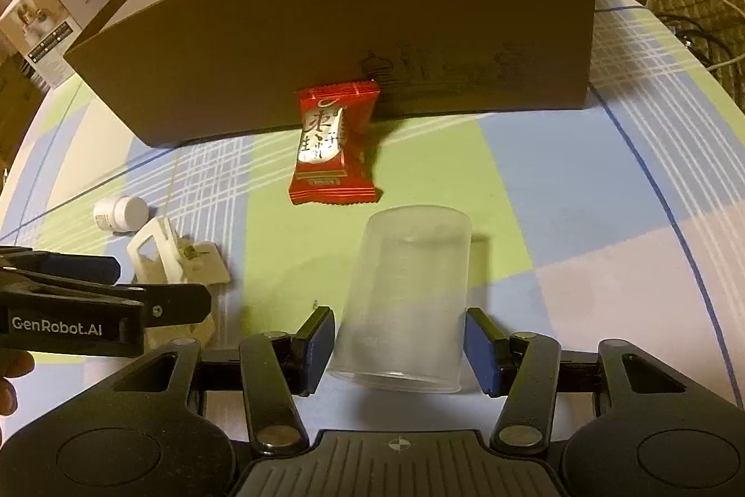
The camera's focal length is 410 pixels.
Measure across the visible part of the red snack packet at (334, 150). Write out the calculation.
True size ≈ 6.8 cm
Endpoints: (333, 84), (335, 205)
Size in pixels = √((335 - 333)² + (205 - 84)²) = 121 px
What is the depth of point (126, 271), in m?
0.246
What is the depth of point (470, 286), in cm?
18.0
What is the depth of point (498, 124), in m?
0.222
